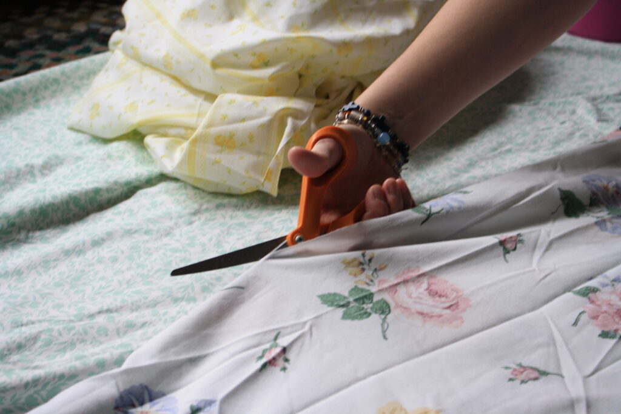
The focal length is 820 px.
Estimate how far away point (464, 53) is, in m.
0.703
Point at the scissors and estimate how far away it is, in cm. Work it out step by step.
Location: (304, 214)
Endpoints: (172, 276), (355, 160)
Span in pixels = √((355 − 172)² + (276 − 160)²) = 217 px
Physical span ≈ 16.5 cm
Distance = focal length × physical span / span in pixels = 820 × 16.5 / 217 = 62.4 cm
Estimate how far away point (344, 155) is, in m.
0.648
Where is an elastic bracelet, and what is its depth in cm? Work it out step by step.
Location: (376, 133)
Endpoints: (344, 105), (407, 160)
Span in pixels = √((407 − 344)² + (160 − 105)²) = 84 px
Physical span ≈ 7.1 cm
Distance = focal length × physical span / span in pixels = 820 × 7.1 / 84 = 69.3 cm
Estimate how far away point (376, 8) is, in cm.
79.0
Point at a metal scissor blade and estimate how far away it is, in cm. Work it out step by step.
Location: (232, 258)
Endpoints: (171, 276), (285, 239)
Span in pixels = √((285 − 171)² + (276 − 239)²) = 120 px
Physical span ≈ 9.0 cm
Distance = focal length × physical span / span in pixels = 820 × 9.0 / 120 = 61.5 cm
